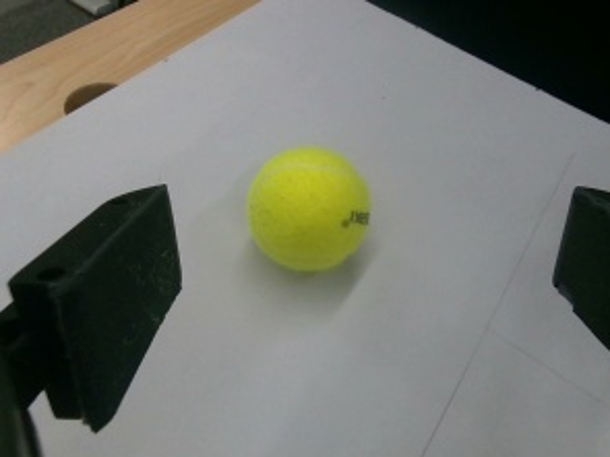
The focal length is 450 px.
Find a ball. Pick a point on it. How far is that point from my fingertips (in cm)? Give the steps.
Where the fingertips would meet: at (358, 228), depth ≈ 10.8 cm
Ball: at (309, 207), depth ≈ 21.4 cm
Ahead = object depth - fingertip depth = 21.4 - 10.8 = 10.6 cm
Right of the fingertips ≈ -1.9 cm
Down from the fingertips ≈ -1.5 cm
Straight-line distance = √(ahead² + right² + down²) = √(10.6² + (-1.9)² + (-1.5)²) = 10.9 cm
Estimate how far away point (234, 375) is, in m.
0.22
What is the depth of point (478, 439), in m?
0.22
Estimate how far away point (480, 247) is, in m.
0.29
